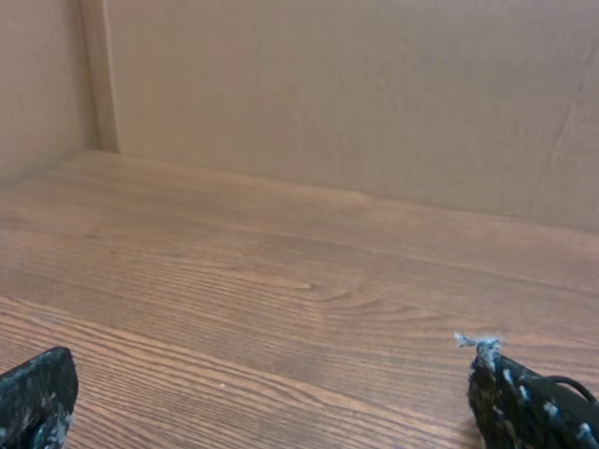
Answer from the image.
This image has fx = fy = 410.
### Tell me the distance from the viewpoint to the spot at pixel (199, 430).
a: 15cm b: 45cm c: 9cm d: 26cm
d

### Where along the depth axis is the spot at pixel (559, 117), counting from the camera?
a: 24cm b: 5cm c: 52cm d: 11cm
c

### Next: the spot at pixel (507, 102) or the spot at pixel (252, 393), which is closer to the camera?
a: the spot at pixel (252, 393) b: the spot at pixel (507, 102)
a

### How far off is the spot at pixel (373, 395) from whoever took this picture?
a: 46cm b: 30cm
b

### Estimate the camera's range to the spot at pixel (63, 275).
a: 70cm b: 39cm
b

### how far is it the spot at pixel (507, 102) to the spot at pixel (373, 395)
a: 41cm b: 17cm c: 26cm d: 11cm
a

